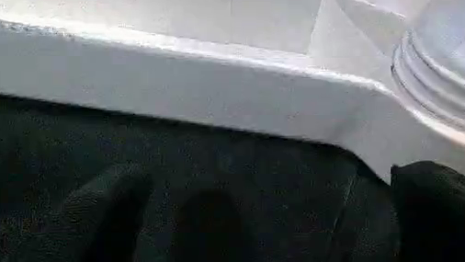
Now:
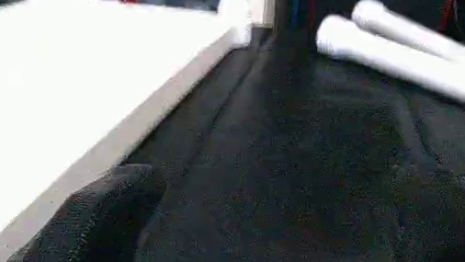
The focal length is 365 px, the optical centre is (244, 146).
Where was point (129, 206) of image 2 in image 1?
on the gripper
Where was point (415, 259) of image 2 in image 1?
on the gripper
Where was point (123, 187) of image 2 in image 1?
on the gripper
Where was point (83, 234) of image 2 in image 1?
on the gripper
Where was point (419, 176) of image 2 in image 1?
on the gripper
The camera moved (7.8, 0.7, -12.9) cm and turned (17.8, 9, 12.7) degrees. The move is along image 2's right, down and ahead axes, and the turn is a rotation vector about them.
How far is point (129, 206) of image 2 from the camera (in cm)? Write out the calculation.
Same point in image 1: it moves with the camera, so can't triangulate
Depth by eye ≈ 8.3 cm
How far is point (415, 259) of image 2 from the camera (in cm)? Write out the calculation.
Same point in image 1: it moves with the camera, so can't triangulate
Depth by eye ≈ 8.6 cm
